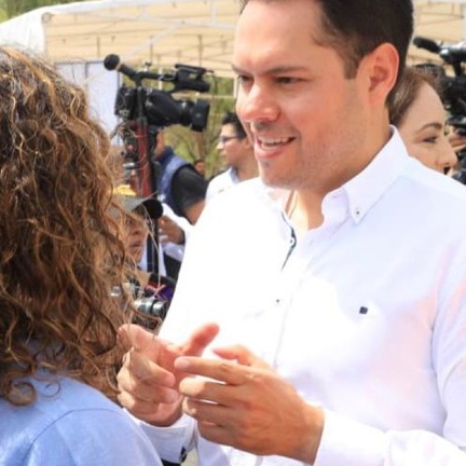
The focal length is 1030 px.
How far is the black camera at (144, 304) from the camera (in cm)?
297.9
